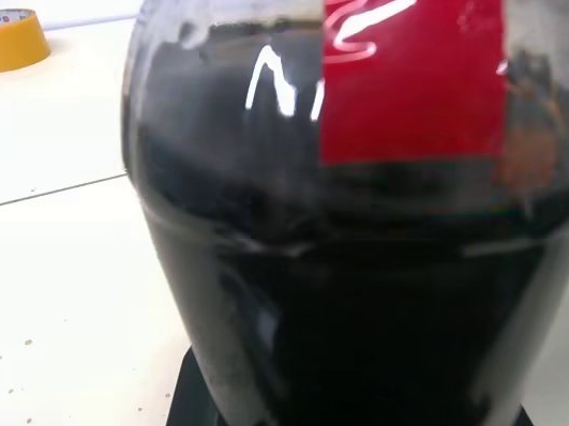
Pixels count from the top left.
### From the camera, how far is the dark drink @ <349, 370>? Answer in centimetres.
8.2

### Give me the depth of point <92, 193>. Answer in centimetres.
23.7

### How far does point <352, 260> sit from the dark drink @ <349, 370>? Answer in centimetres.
2.5

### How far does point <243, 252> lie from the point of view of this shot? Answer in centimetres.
10.3

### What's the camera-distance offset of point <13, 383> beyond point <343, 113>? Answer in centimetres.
2.6

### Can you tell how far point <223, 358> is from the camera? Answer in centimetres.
9.8

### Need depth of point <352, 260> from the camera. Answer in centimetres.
9.6

